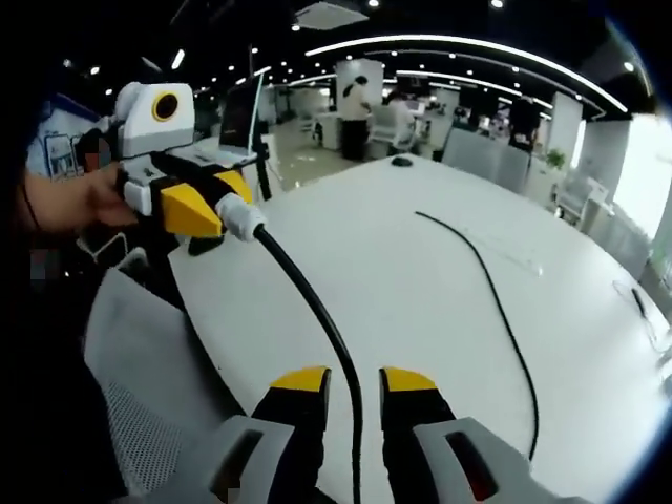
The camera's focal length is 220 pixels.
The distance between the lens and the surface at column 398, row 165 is 0.901 m.
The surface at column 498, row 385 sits 0.226 m from the camera.
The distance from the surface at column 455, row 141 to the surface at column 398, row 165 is 0.401 m.
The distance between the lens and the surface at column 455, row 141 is 0.941 m.
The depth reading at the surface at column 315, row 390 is 0.079 m.
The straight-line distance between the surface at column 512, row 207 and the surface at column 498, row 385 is 0.734 m.
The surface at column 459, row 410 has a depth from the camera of 0.211 m.
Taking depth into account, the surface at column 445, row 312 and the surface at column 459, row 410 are 0.163 m apart.
